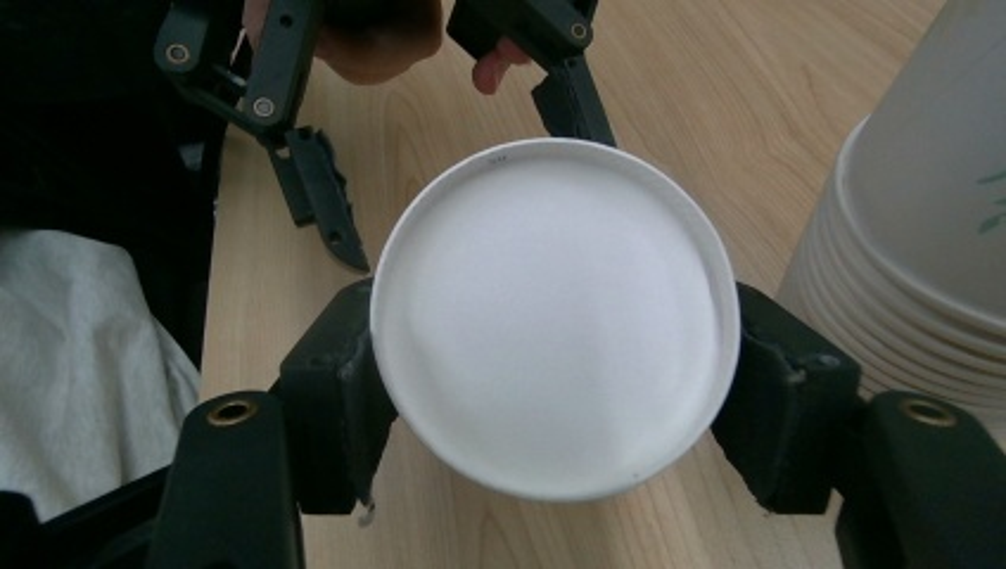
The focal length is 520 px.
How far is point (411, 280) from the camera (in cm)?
8.0
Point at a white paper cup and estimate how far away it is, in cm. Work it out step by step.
Position in the image: (556, 318)
Endpoints: (371, 320), (739, 320)
Size in pixels = 739 - 371 = 368 px
Real size ≈ 5.4 cm
Distance from the camera = focal length * real size / size in pixels = 520 * 5.4 / 368 = 7.6 cm
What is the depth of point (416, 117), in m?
0.325
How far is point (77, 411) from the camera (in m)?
0.246
